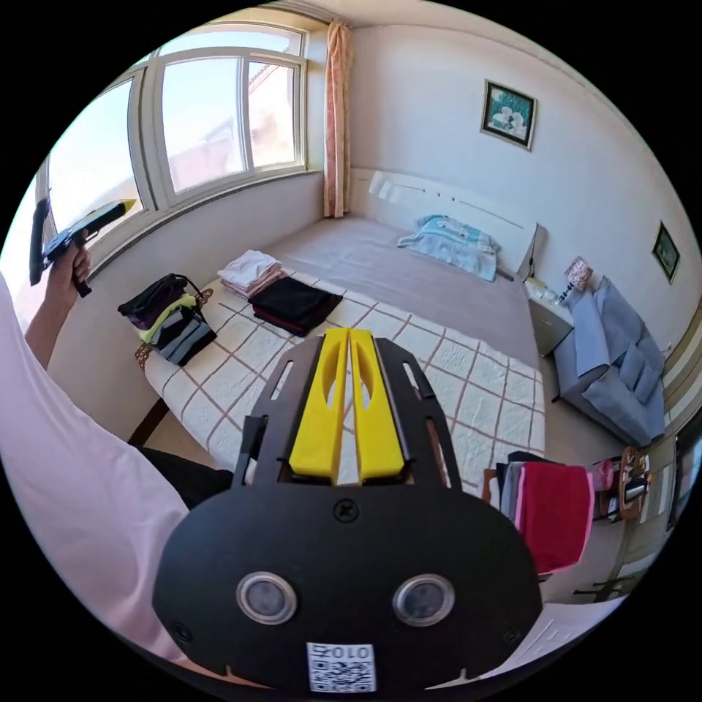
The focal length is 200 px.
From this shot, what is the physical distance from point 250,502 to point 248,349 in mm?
891

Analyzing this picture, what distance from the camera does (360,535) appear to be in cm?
4.0

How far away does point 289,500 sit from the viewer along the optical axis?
4.6 cm

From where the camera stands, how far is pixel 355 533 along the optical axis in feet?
0.133

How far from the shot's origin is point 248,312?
3.218ft

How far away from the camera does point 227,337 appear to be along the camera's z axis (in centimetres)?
87.6

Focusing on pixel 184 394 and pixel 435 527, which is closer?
pixel 435 527

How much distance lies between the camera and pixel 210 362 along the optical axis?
30.95 inches

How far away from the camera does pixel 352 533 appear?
1.59 inches

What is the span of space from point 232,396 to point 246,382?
7.9cm

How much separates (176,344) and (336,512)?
104.3cm

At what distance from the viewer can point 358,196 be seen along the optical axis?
6.757 feet

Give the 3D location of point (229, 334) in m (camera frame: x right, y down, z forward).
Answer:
(-0.597, -0.117, 0.888)

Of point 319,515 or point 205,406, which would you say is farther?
point 205,406

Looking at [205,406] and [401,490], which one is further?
[205,406]

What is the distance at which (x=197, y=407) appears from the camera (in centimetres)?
66.0

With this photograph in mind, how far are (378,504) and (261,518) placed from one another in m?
0.032

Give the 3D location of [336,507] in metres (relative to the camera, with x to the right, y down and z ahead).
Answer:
(-0.004, 0.040, 0.046)

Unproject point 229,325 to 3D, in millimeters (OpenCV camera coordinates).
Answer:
(-619, -167, 925)
